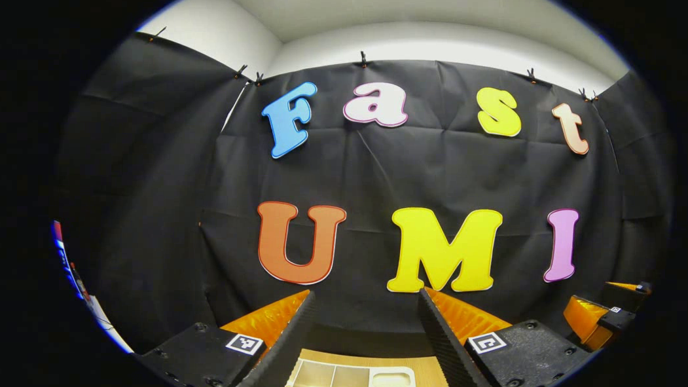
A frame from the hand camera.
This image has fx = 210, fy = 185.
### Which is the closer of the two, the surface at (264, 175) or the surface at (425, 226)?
The surface at (425, 226).

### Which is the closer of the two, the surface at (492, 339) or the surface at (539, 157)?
The surface at (492, 339).

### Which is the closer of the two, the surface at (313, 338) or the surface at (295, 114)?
The surface at (313, 338).

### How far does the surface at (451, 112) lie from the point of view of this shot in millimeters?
Approximately 568 millimeters.

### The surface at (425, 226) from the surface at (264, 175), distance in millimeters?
Approximately 549 millimeters.

